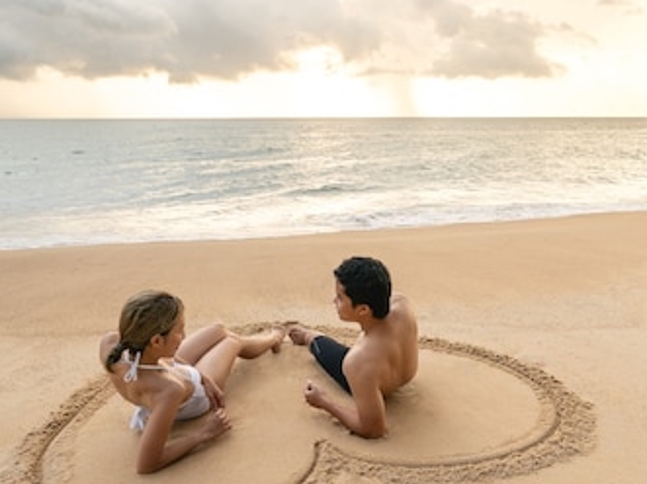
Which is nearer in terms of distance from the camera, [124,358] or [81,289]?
[124,358]

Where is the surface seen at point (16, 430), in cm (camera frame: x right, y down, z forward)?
(-211, 131, 410)

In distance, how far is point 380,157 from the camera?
133 ft

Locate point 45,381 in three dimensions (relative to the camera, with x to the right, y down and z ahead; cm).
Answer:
(-226, 116, 483)

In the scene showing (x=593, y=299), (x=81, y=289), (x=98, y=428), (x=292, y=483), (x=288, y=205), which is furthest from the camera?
(x=288, y=205)

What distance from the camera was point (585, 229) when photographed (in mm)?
10222

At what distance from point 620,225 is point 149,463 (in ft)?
33.7

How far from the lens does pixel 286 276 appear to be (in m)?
7.43

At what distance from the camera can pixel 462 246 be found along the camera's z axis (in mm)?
8777

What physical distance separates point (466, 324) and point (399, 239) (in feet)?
15.5

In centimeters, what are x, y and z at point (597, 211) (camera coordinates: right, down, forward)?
(787, -87, 1462)

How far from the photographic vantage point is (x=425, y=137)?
69724 millimetres

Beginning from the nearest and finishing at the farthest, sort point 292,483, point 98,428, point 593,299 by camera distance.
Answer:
point 292,483 < point 98,428 < point 593,299

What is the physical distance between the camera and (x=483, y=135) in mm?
74979

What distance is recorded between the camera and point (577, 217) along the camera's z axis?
12.5 meters

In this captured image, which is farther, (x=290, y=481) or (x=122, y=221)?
(x=122, y=221)

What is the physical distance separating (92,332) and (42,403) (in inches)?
58.6

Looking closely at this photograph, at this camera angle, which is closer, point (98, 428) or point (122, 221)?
point (98, 428)

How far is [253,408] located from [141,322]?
1187 mm

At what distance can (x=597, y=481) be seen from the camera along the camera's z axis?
9.90 feet

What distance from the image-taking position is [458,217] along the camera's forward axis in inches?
578

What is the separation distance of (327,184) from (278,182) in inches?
101

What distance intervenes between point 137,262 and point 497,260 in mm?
5518
